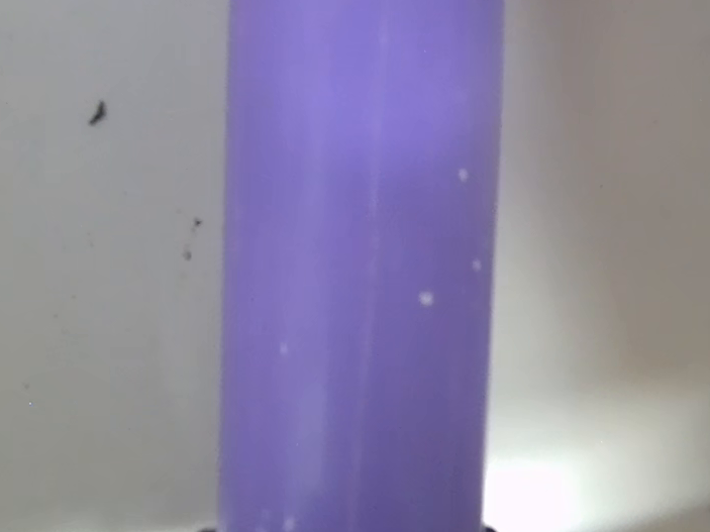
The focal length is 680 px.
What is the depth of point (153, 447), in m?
0.126
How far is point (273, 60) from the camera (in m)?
0.073
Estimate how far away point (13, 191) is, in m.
0.116
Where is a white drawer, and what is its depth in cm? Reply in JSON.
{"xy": [51, 9], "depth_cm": 11.4}
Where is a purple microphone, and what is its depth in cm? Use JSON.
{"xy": [364, 117], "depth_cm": 7.1}
